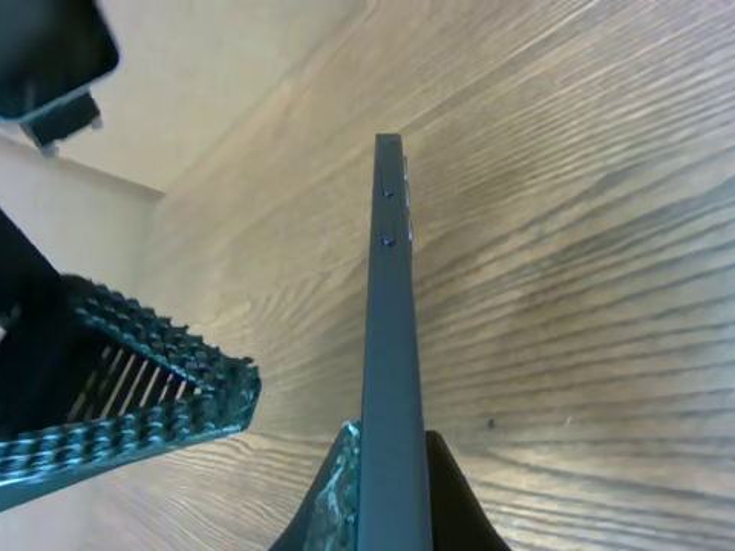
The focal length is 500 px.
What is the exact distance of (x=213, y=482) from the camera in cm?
46.8

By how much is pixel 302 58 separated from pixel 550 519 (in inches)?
19.10

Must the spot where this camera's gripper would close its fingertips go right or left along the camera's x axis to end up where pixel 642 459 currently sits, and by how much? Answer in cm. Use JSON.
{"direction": "right", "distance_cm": 9.6}

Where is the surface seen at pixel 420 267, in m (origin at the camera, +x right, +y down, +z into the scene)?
(0.033, -0.005, 0.305)

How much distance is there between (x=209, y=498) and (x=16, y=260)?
0.388 meters

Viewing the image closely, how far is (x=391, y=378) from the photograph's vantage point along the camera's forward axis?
0.219 feet

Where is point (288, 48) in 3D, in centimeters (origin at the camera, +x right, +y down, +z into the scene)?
(-8.0, -23.4, 51.7)

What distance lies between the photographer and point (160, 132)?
2.291ft

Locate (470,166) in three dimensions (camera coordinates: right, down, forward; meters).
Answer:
(0.061, -0.065, 0.289)

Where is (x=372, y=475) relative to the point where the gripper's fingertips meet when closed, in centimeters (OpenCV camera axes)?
(-0.7, -1.0, -3.4)

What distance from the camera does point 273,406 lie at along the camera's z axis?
1.350 feet

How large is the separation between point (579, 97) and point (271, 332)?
311mm

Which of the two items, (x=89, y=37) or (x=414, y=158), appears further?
(x=414, y=158)

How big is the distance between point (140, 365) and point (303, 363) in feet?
0.818

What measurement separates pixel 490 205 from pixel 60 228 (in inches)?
33.18

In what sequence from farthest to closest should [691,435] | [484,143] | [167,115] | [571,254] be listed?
1. [167,115]
2. [484,143]
3. [571,254]
4. [691,435]

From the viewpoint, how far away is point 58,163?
88.1cm

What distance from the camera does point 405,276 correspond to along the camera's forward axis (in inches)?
3.41

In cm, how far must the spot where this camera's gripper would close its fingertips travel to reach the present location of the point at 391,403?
3.6

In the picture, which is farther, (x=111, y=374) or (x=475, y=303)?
(x=475, y=303)

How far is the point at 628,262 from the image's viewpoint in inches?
7.86

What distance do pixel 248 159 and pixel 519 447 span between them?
1.546 feet

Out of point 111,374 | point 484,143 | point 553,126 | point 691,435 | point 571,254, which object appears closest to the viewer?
point 111,374

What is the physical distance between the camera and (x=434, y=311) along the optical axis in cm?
28.7

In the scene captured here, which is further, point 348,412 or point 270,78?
point 270,78

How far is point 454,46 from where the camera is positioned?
32.7 cm

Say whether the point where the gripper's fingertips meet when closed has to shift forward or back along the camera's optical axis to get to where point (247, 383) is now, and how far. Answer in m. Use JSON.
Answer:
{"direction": "forward", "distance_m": 0.038}
